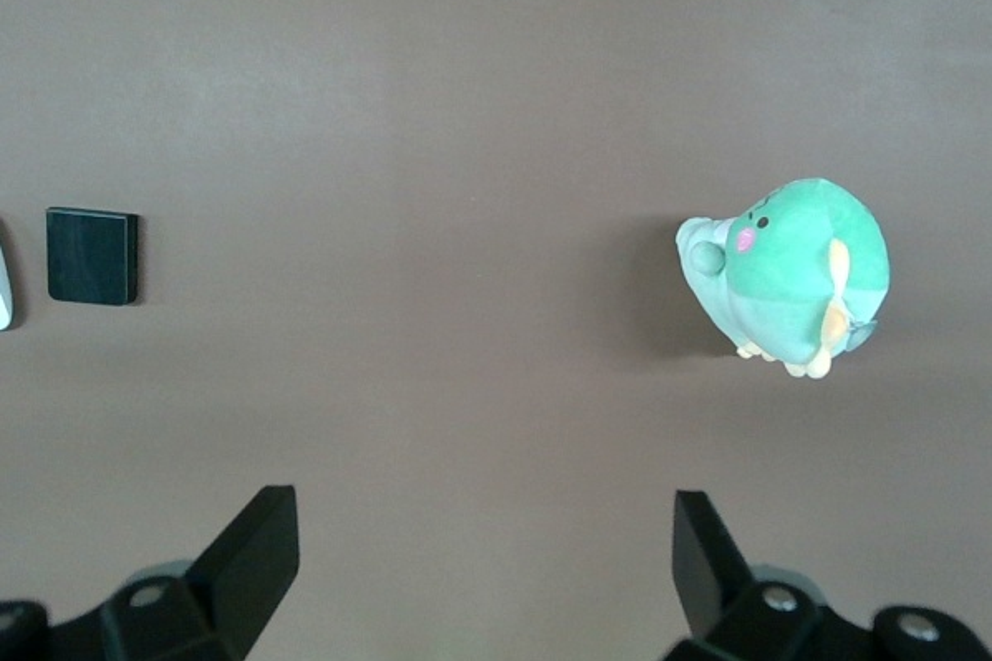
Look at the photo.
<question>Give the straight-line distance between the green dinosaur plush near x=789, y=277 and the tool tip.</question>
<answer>about 303 millimeters</answer>
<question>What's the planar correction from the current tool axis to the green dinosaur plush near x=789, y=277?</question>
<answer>right 175 millimeters / up 28 millimeters</answer>
